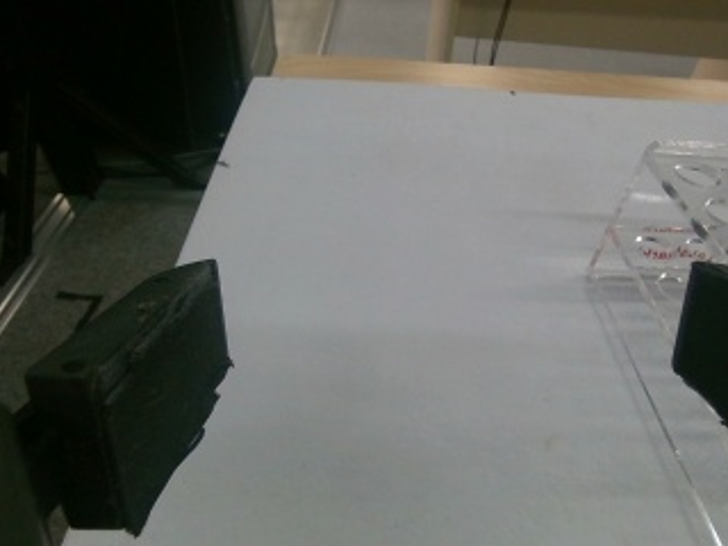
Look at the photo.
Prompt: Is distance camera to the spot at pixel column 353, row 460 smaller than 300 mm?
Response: yes

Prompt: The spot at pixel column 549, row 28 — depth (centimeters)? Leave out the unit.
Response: 138.8

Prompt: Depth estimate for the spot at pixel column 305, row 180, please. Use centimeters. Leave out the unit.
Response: 28.6

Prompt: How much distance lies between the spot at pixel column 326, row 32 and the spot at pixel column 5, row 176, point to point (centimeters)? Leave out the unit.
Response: 161.8

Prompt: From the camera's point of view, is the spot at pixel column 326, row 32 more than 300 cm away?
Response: no

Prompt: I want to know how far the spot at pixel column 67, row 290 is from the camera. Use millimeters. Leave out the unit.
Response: 1142

